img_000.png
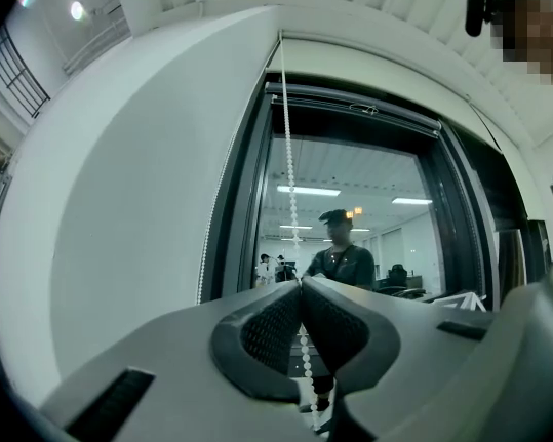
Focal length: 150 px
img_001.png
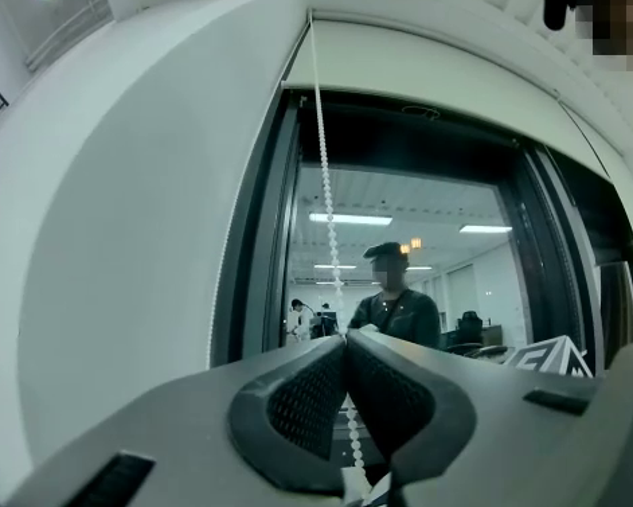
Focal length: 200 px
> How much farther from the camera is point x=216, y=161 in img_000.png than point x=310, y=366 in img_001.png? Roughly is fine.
22 cm
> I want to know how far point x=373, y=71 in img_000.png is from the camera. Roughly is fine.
43 cm
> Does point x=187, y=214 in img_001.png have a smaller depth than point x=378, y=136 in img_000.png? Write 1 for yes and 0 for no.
1
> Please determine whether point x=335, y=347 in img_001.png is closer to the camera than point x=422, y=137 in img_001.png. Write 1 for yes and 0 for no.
1
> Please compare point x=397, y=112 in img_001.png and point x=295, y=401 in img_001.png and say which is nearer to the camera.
Point x=295, y=401 in img_001.png
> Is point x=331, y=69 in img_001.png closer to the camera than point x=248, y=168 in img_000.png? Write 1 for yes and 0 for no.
0
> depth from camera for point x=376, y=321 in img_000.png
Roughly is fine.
5 cm
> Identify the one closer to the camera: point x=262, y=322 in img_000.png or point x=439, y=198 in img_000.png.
Point x=262, y=322 in img_000.png
